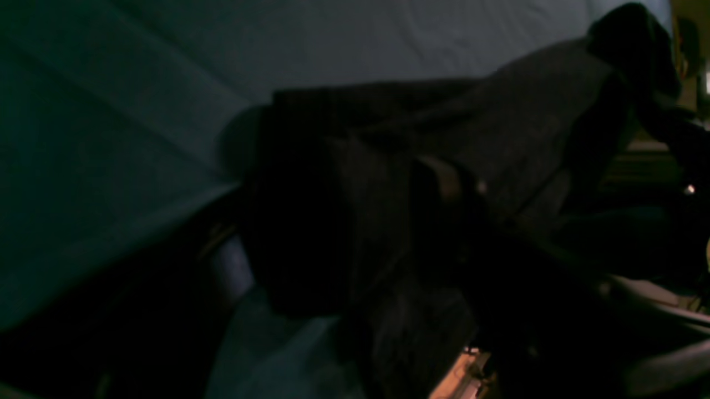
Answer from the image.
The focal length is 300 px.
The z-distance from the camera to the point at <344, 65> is 14.8 centimeters.
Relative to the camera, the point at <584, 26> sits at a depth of 31.9 centimeters.
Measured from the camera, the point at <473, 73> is 21.1 centimeters away.
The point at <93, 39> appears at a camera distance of 9.0 centimeters.
